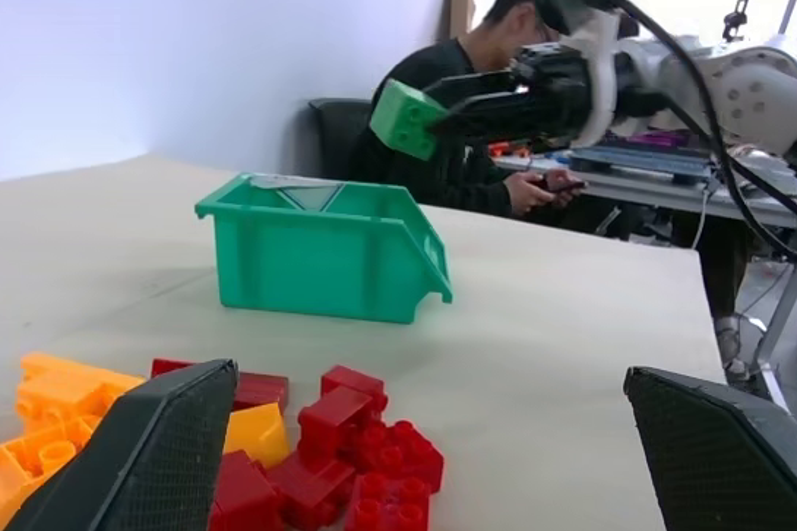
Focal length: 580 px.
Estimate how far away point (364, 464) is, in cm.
25.0
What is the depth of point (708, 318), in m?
0.499
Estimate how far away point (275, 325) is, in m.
0.407
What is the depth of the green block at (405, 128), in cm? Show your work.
Physical size ≈ 3.5 cm
Edge pixels: (396, 149), (421, 93)
Size in pixels = √((421 − 396)² + (149 − 93)²) = 61 px
Depth = focal length × physical size / size in pixels = 580 × 3.5 / 61 = 33.3 cm
